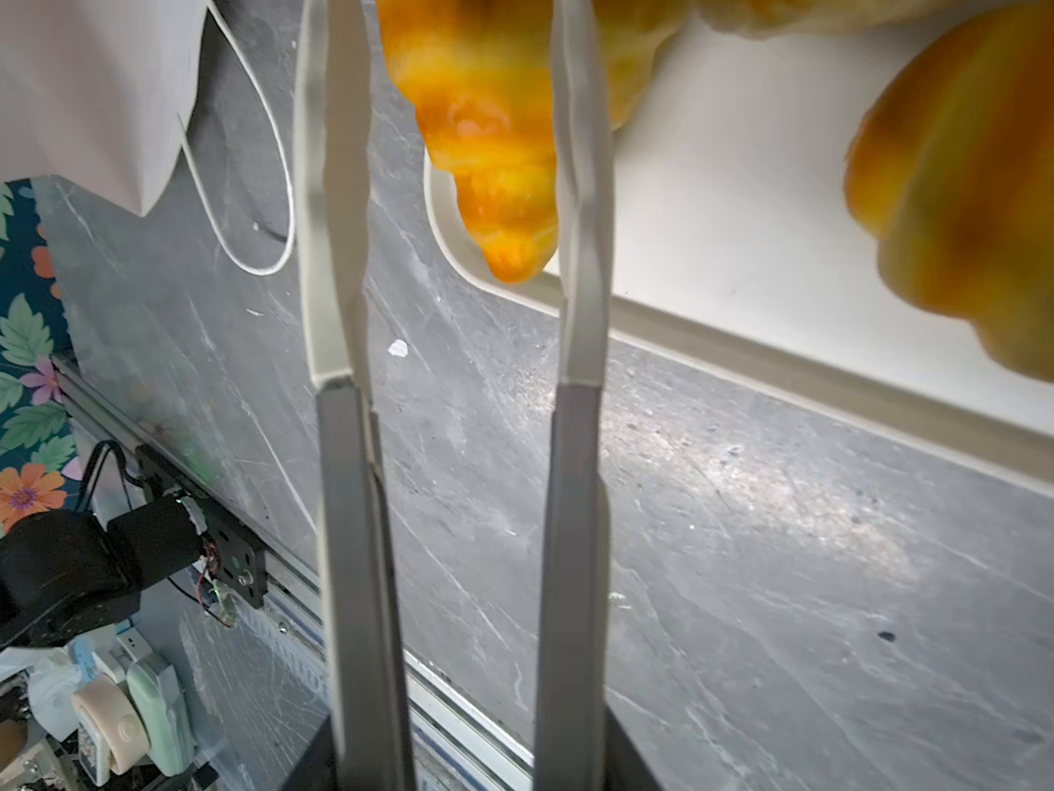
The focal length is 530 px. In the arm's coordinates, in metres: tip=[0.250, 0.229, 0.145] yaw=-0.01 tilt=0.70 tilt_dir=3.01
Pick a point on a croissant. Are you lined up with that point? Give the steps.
Croissant: at (486, 131)
Going straight down, the gripper lands at: (698, 460)
Error right in the image ≈ -0.039 m
Error up in the image ≈ 0.095 m
Image right, in the arm's axes = (cos(yaw), sin(yaw)) = (cos(-0.01), sin(-0.01)) = (1.000, -0.010)
Image up, in the arm's axes = (-sin(yaw), cos(yaw)) = (0.010, 1.000)
Move = error right × image right + error up × image up = -0.039 × (1.000, -0.010) + 0.095 × (0.010, 1.000) = (-0.038, 0.095) m
Target = tip + move = (0.250, 0.229) + (-0.038, 0.095) = (0.212, 0.324) m
Distance to move = √((-0.038)² + 0.095²) = 0.102 m
Lined up (within 0.02 m)? 0.102 ≥ 0.02, so no
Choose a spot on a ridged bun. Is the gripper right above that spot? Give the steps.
Ridged bun: at (1027, 189)
Going straight down, the gripper lands at: (698, 460)
Error right in the image ≈ 0.057 m
Error up in the image ≈ 0.084 m
Image right, in the arm's axes = (cos(yaw), sin(yaw)) = (cos(-0.01), sin(-0.01)) = (1.000, -0.010)
Image up, in the arm's axes = (-sin(yaw), cos(yaw)) = (0.010, 1.000)
Move = error right × image right + error up × image up = 0.057 × (1.000, -0.010) + 0.084 × (0.010, 1.000) = (0.058, 0.083) m
Target = tip + move = (0.250, 0.229) + (0.058, 0.083) = (0.308, 0.312) m
Distance to move = √(0.058² + 0.083²) = 0.101 m
Lined up (within 0.02 m)? 0.101 ≥ 0.02, so no
